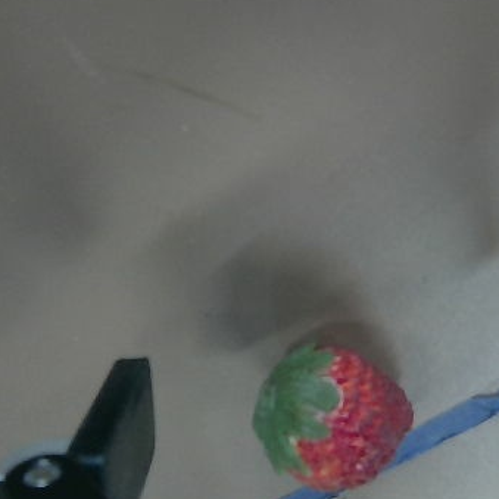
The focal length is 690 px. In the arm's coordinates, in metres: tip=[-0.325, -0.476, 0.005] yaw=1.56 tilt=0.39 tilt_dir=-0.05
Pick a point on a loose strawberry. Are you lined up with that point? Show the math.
Loose strawberry: pixel (333, 418)
Spot straight below the gripper: (339, 378)
Error right in the image ≈ -0.001 m
Error up in the image ≈ 0.003 m
Image right, in the arm's axes = (cos(yaw), sin(yaw)) = (cos(1.56), sin(1.56)) = (0.011, 1.000)
Image up, in the arm's axes = (-sin(yaw), cos(yaw)) = (-1.000, 0.011)
Move = error right × image right + error up × image up = -0.001 × (0.011, 1.000) + 0.003 × (-1.000, 0.011) = (-0.003, -0.001) m
Target = tip + move = (-0.325, -0.476) + (-0.003, -0.001) = (-0.328, -0.477) m
Distance to move = √((-0.003)² + (-0.001)²) = 0.003 m
Lined up (within 0.02 m)? 0.003 < 0.02, so yes
